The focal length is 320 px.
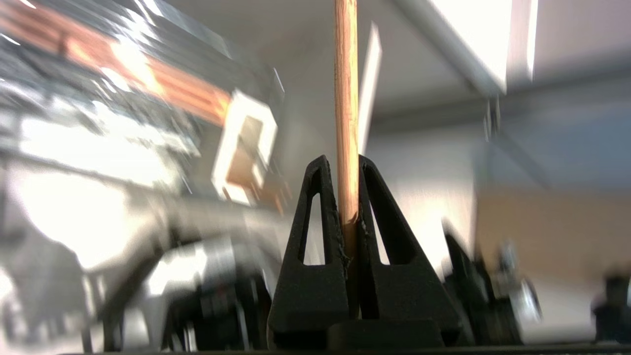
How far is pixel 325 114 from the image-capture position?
544mm

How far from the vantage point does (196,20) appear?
2.007ft
